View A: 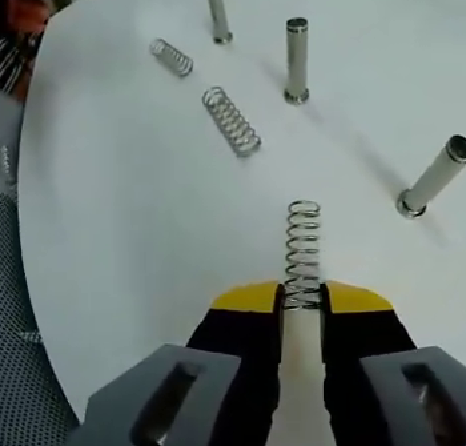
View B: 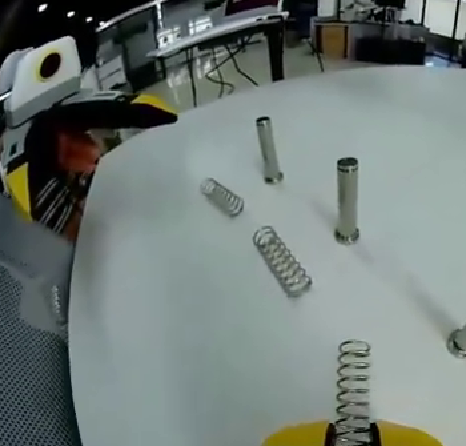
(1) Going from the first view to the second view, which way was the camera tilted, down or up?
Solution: up
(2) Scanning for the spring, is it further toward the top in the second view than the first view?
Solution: no
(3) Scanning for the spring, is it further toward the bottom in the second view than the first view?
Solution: yes
